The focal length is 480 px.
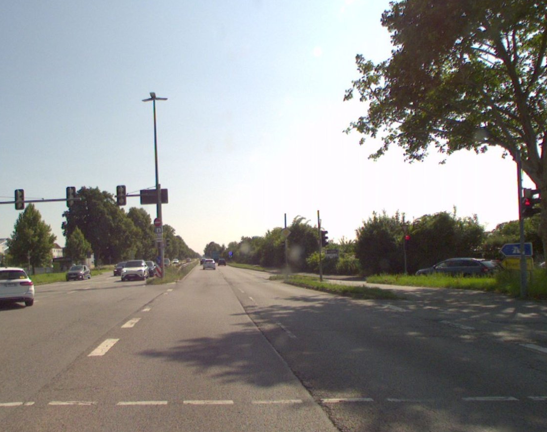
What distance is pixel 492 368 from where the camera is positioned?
21.5 feet

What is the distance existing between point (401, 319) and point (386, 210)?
34.4 meters

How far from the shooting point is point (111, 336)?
28.9 feet

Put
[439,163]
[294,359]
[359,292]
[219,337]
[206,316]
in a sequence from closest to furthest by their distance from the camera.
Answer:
[294,359] < [219,337] < [206,316] < [359,292] < [439,163]

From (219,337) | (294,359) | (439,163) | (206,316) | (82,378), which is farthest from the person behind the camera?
(439,163)

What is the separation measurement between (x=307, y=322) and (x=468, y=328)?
3.10 metres

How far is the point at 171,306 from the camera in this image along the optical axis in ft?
47.2

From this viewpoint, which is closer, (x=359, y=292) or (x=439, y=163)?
(x=359, y=292)

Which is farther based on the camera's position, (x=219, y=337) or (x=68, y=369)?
(x=219, y=337)

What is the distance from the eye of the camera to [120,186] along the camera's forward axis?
104ft

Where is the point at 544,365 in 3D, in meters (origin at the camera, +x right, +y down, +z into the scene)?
(3.45, 1.95, 6.77)

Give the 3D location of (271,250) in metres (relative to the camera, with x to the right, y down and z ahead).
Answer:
(-0.87, 5.59, 77.13)

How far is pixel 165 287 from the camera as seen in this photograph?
2476cm

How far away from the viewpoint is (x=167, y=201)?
1269 inches

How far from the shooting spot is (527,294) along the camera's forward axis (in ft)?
49.7

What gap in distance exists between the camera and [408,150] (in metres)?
25.6

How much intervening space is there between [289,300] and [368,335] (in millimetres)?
7084

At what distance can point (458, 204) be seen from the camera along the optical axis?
38.9 metres

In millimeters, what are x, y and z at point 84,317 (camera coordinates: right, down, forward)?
(-5093, 2664, 12032)

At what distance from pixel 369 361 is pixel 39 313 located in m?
10.4

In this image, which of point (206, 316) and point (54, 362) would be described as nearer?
point (54, 362)

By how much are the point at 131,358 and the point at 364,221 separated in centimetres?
3939

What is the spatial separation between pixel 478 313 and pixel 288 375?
24.2 feet
